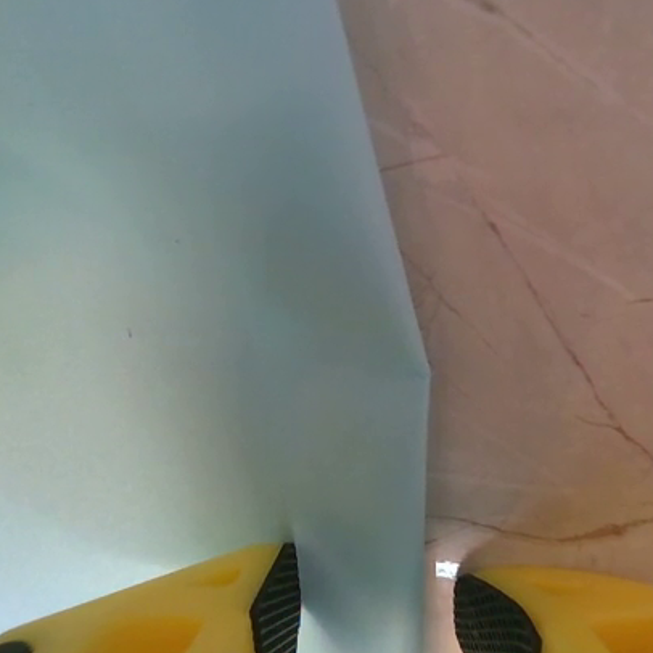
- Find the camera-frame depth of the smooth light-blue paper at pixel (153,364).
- Along the camera's viewing axis, the smooth light-blue paper is 80 mm out.
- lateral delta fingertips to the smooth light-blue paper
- The lateral move that lines the hand up with the smooth light-blue paper is 31 mm to the left.
